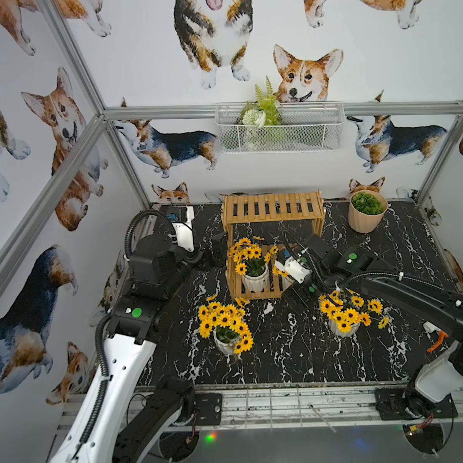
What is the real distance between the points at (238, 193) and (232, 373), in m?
0.70
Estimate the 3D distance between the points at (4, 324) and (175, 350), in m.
0.41
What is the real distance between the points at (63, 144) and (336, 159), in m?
0.88
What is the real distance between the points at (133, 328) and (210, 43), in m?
0.77
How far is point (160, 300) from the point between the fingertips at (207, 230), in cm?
22.2
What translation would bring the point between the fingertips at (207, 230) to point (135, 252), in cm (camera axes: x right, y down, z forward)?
-6.9, 3.5, -21.2
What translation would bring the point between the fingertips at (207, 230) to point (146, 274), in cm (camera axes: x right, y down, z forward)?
-4.9, 6.8, -21.8
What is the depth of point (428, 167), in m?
1.14
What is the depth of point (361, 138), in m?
1.06
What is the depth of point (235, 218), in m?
0.82
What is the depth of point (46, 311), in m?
0.70
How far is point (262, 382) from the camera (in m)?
0.80
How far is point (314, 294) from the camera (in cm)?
68.6
